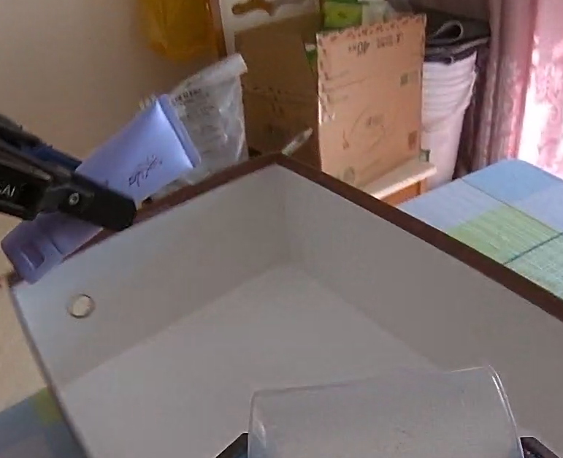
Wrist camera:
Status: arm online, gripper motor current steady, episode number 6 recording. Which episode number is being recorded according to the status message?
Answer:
Episode number 6 is being recorded.
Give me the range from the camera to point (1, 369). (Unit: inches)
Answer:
roughly 33.9 inches
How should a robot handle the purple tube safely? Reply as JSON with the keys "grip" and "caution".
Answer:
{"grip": "hold it gently around the body", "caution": "avoid squeezing hard, as the contents could leak out"}
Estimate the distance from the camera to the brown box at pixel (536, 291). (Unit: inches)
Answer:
roughly 11.2 inches
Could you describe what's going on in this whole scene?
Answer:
A black gripper is holding a purple tube near the edge of an open, white-lined box with dark brown rims, and a clear plastic piece shows at the bottom of the view. Behind the box are a cardboard carton, a plastic bag and a white bucket. A blue and green checked cloth surface and a pink curtain are on the right.
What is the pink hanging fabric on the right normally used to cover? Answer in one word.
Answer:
Window
